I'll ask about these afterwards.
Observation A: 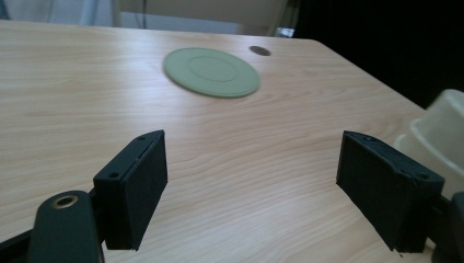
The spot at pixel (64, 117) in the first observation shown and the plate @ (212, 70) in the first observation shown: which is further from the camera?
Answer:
the plate @ (212, 70) in the first observation shown
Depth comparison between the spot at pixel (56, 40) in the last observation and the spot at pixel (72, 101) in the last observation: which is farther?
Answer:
the spot at pixel (56, 40) in the last observation
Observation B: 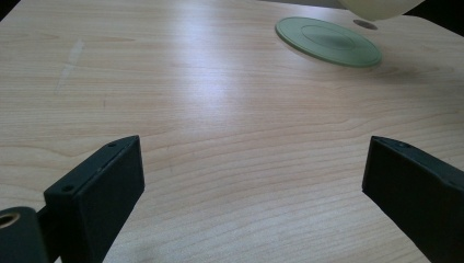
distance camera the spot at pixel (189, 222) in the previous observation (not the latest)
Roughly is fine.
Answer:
around 19 centimeters
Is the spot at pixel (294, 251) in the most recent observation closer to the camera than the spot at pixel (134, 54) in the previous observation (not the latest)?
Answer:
yep
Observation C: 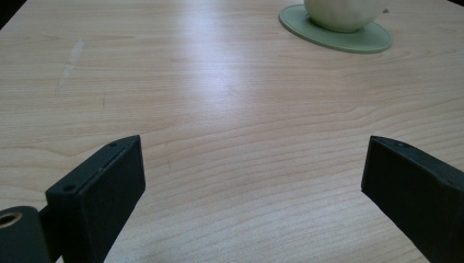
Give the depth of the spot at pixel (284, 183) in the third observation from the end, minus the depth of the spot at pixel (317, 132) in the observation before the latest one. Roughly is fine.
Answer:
5 centimeters
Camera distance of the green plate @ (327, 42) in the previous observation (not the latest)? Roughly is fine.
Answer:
around 34 centimeters
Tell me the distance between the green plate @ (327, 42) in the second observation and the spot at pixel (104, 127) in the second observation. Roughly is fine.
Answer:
around 31 centimeters
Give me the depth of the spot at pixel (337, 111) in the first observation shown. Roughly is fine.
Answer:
around 39 centimeters
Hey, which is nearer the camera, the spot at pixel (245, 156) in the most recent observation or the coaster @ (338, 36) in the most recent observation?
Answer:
the spot at pixel (245, 156) in the most recent observation
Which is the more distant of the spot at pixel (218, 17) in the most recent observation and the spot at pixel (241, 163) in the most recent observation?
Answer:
the spot at pixel (218, 17) in the most recent observation
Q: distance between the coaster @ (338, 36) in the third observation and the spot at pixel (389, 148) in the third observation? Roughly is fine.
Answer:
around 27 centimeters
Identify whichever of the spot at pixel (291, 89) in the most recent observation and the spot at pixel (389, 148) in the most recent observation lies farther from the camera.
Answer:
the spot at pixel (291, 89) in the most recent observation
